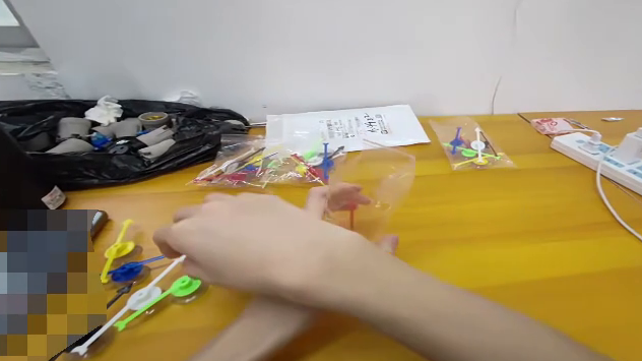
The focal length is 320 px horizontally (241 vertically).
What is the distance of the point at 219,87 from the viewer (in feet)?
2.037

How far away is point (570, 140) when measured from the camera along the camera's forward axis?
0.466 metres

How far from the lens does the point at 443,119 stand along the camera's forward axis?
544 millimetres

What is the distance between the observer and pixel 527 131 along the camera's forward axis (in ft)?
1.787

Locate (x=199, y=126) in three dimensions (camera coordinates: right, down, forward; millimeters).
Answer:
(-189, -122, 569)

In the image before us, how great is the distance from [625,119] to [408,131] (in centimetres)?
52.0

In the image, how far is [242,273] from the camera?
218 mm

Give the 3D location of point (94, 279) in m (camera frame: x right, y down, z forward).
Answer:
(-0.189, 0.107, 0.374)

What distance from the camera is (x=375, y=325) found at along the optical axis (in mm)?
189

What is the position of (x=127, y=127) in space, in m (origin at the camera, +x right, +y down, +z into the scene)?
(-0.306, -0.124, 0.605)

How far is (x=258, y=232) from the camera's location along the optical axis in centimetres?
22.7

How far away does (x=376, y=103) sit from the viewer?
0.635 metres

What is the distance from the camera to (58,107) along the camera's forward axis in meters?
0.607

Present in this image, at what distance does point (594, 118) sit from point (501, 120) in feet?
0.791

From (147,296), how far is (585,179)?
534 millimetres
